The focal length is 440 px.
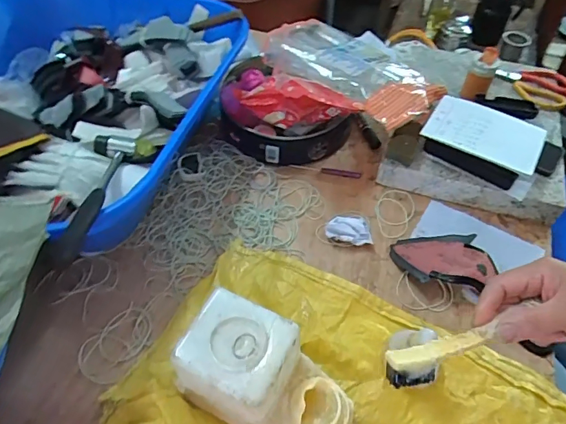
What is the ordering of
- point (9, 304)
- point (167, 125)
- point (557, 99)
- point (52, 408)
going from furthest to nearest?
point (557, 99) → point (167, 125) → point (52, 408) → point (9, 304)

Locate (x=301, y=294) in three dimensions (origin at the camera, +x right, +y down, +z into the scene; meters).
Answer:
(0.026, 0.116, 0.620)

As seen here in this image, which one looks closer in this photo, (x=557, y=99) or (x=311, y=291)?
(x=311, y=291)

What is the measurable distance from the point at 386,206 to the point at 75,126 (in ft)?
1.70

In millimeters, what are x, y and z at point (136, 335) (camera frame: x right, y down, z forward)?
(-205, 173, 613)

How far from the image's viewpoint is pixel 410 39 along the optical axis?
118.3cm

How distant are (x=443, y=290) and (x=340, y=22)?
7.211ft

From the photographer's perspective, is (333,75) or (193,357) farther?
(333,75)

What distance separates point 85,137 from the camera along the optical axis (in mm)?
657

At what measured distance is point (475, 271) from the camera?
618 mm

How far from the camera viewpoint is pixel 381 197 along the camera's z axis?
0.77 meters

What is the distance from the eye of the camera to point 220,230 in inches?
28.45

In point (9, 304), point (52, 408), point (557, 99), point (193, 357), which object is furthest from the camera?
point (557, 99)

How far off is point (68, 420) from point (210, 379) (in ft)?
0.76

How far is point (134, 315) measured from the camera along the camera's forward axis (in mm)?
629

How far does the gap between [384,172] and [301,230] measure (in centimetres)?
18.5

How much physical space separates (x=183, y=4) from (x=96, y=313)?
642mm

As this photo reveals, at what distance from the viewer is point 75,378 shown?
57.4 cm

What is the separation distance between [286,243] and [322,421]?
28.4 cm

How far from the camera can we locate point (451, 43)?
1313mm

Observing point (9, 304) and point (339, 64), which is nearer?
point (9, 304)

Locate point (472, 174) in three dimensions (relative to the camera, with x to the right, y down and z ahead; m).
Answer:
(0.312, -0.062, 0.721)

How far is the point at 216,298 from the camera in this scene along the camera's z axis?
0.51 meters
